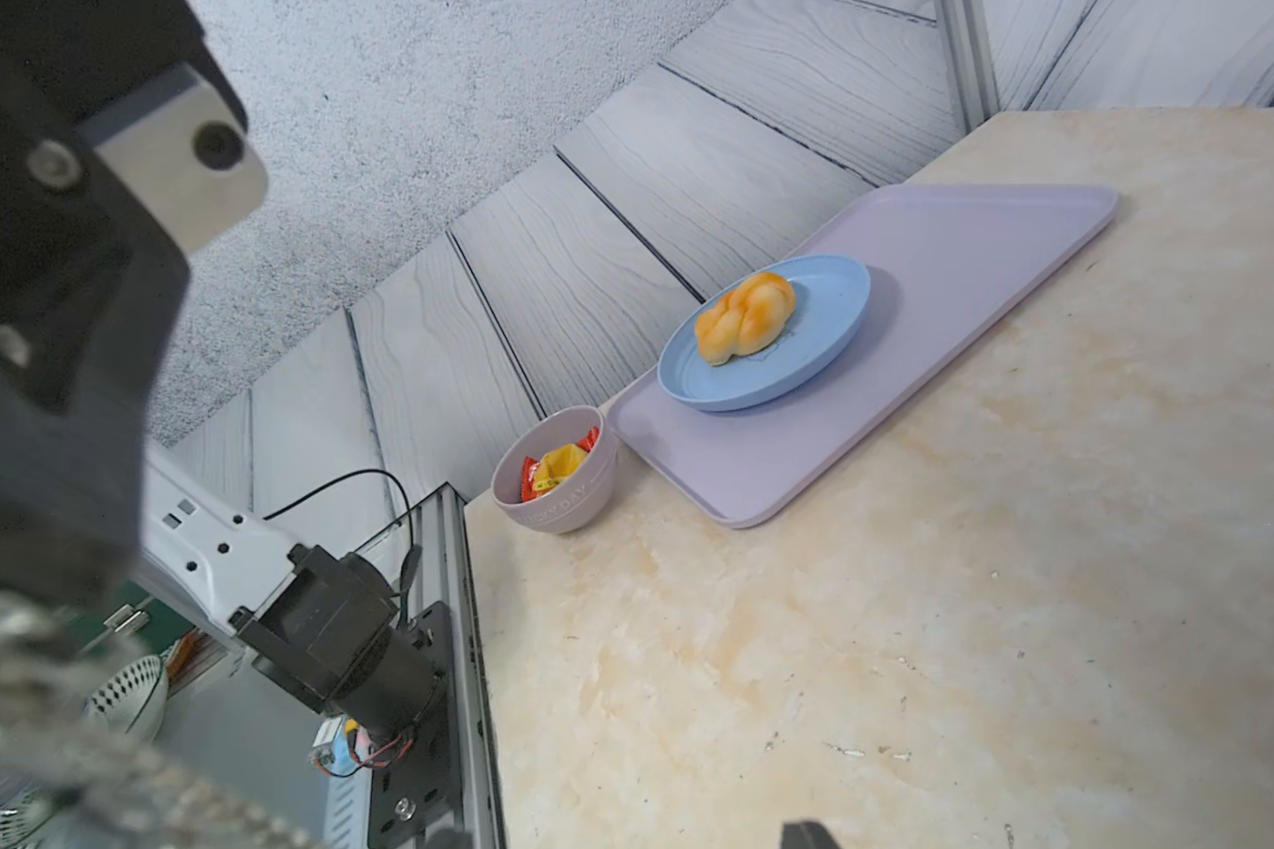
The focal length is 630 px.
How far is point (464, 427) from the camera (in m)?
0.736
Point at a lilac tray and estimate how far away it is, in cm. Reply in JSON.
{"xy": [949, 270], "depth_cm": 50.3}
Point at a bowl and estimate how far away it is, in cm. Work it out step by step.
Location: (568, 512)
Opposite edges: (511, 519), (612, 428)
Span in the image = √((612 - 511)² + (519 - 428)²) = 136 px
Physical span ≈ 10.5 cm
Distance = focal length × physical span / span in the image = 630 × 10.5 / 136 = 48.6 cm
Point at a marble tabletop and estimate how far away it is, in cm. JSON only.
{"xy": [999, 655], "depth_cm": 29.2}
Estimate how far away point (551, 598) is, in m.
0.490
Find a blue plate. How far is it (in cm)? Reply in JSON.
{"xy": [833, 337], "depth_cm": 49.2}
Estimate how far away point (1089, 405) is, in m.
0.358
